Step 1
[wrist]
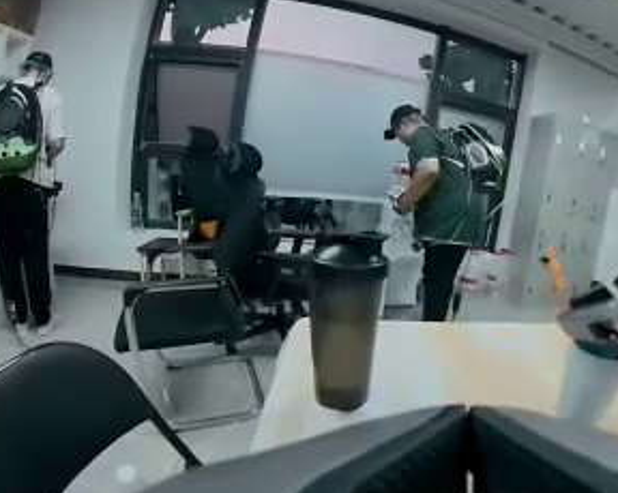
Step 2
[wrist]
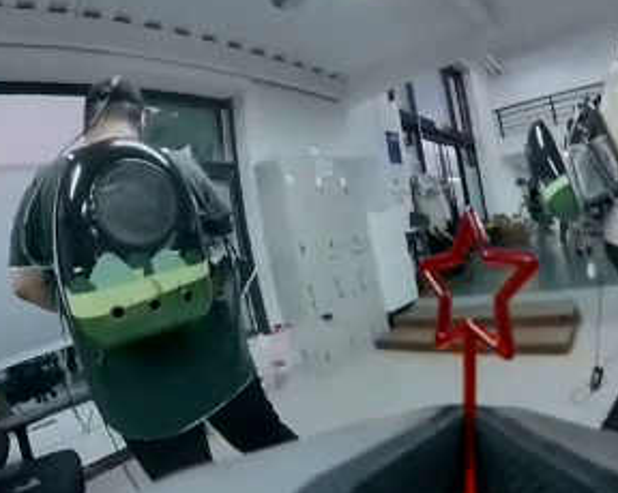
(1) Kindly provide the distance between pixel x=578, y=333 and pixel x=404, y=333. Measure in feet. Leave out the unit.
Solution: 5.2
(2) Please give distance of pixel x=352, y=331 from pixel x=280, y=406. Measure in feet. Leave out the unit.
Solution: 3.0
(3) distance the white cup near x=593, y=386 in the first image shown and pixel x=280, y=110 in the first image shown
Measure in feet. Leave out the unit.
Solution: 10.1
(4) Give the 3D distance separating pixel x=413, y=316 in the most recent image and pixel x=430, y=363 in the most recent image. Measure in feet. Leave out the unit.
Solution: 2.6
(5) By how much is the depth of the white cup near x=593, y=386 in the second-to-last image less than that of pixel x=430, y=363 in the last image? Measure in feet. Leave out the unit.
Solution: 7.0
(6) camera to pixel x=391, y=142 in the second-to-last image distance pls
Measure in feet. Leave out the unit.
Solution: 9.7
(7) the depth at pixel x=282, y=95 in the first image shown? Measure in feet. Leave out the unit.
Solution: 9.6
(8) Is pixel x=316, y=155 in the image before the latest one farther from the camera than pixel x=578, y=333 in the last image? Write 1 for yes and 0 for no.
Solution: 1
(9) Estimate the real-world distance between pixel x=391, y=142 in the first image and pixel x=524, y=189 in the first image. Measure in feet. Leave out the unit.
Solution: 4.5
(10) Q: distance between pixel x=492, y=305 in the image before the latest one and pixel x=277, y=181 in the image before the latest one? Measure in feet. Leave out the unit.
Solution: 7.5
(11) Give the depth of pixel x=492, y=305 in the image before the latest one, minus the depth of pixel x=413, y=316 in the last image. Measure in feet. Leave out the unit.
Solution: -1.8
